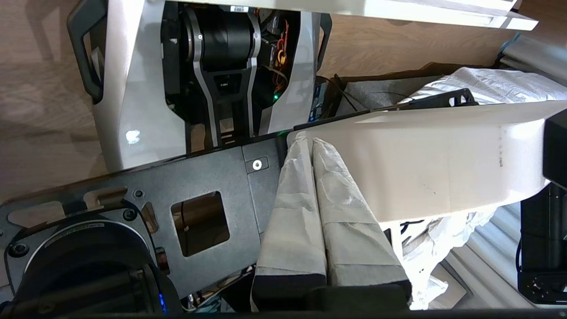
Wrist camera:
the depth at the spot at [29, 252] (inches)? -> Looks like 8.2in.
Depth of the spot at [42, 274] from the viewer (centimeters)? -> The camera is 17.9cm from the spot at [42, 274].
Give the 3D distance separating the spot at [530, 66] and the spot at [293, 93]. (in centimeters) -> About 176.7cm, straight-line.
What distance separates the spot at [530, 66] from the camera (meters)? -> Close to 1.730m.
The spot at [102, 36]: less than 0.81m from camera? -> Yes.
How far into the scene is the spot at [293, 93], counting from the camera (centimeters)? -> Its depth is about 81.0cm.
